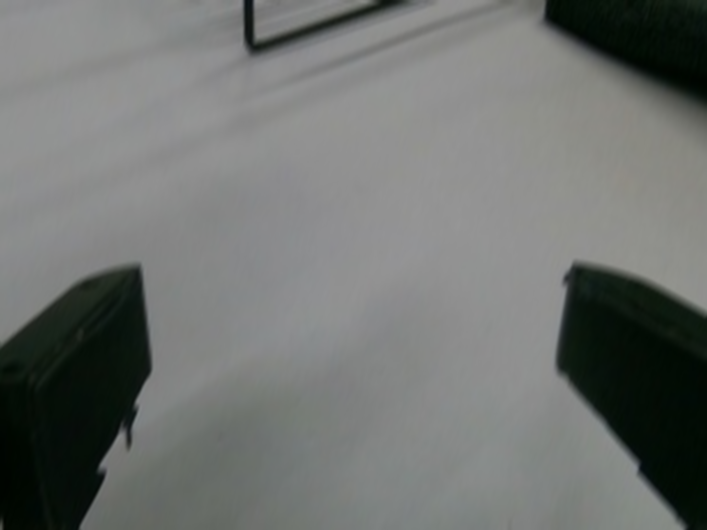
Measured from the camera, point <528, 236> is 18 cm away.
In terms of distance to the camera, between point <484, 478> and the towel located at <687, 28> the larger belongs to the towel located at <687, 28>.
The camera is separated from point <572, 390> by 15 cm.
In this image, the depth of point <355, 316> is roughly 15 cm.
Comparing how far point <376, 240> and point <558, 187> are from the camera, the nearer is point <376, 240>.
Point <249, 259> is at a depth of 16 cm.
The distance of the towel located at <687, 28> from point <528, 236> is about 14 cm.
